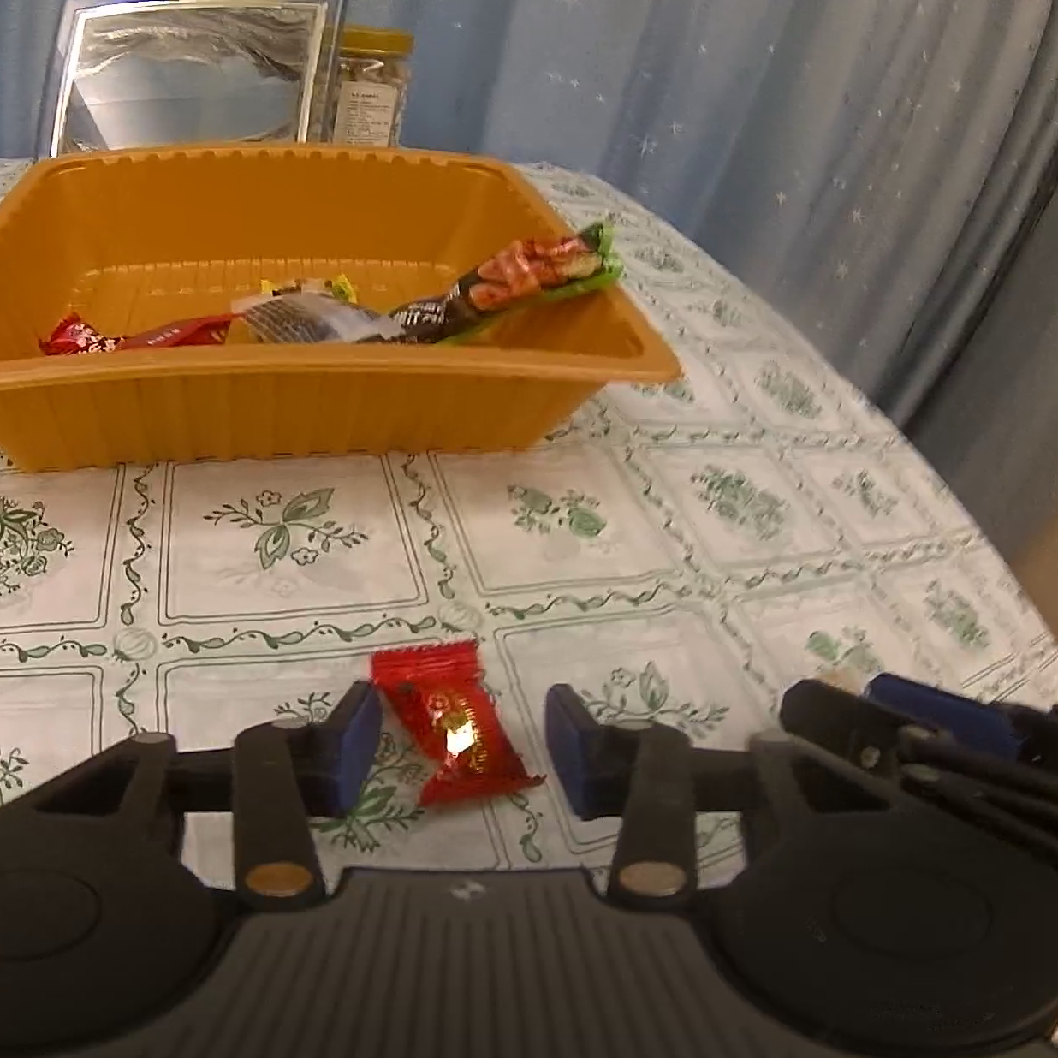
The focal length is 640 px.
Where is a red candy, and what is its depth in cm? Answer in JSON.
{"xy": [433, 689], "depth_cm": 16.1}
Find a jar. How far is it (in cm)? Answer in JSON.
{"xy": [371, 63], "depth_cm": 39.2}
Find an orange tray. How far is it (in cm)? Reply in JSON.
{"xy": [133, 241], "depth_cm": 28.4}
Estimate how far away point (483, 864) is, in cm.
14.7
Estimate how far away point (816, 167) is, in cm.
67.2
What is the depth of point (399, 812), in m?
0.15
